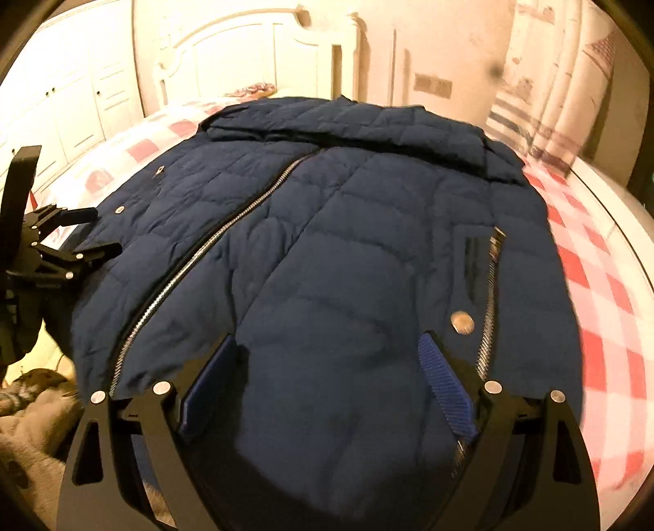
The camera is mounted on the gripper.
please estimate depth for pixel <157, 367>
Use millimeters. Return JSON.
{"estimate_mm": 97}
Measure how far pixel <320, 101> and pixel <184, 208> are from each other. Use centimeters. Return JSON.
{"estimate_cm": 27.7}
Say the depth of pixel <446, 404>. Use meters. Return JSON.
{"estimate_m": 0.077}
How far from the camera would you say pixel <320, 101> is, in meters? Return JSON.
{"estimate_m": 0.330}
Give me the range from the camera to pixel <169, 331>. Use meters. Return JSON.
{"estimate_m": 0.110}
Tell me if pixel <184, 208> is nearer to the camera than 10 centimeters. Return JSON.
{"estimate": false}
